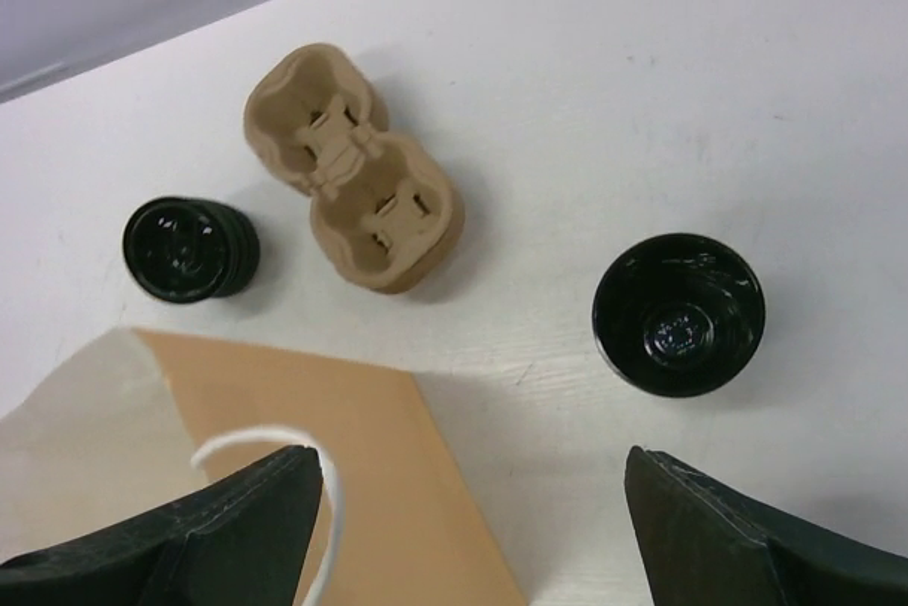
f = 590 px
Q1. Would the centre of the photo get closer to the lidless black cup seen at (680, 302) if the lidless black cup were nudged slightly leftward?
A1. Yes

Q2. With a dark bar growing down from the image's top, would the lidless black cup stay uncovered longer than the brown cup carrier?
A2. Yes

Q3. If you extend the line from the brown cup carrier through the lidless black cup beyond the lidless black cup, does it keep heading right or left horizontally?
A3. Right

